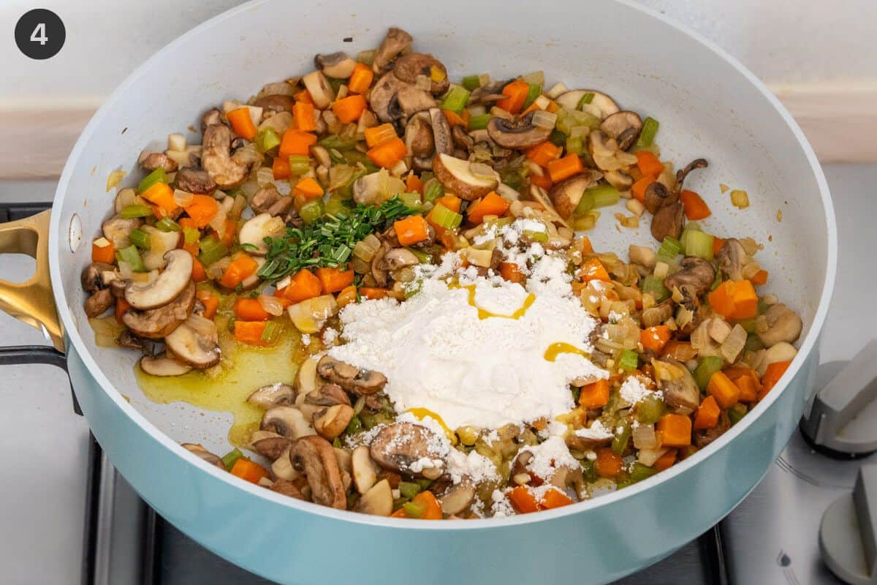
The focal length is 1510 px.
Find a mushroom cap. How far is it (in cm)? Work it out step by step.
Pixel: (162, 282)
Endpoints: (131, 306), (191, 259)
Size in pixels = sqrt((191 - 131)^2 + (306 - 259)^2) = 76 px
True size ≈ 3.1 cm
Depth = focal length * true size / size in pixels = 1510 * 3.1 / 76 = 61.6 cm
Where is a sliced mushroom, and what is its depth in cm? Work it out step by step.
Pixel: (406, 449)
Endpoints: (373, 439), (443, 461)
Size in pixels = sqrt((443 - 373)^2 + (461 - 439)^2) = 73 px
True size ≈ 2.8 cm
Depth = focal length * true size / size in pixels = 1510 * 2.8 / 73 = 57.9 cm
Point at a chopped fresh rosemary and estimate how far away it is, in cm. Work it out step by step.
Pixel: (328, 238)
Endpoints: (258, 273), (405, 205)
Size in pixels = sqrt((405 - 258)^2 + (273 - 205)^2) = 162 px
True size ≈ 6.9 cm
Depth = focal length * true size / size in pixels = 1510 * 6.9 / 162 = 64.3 cm
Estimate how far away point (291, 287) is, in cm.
63.1
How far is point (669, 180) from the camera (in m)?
0.667
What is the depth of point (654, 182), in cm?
66.3
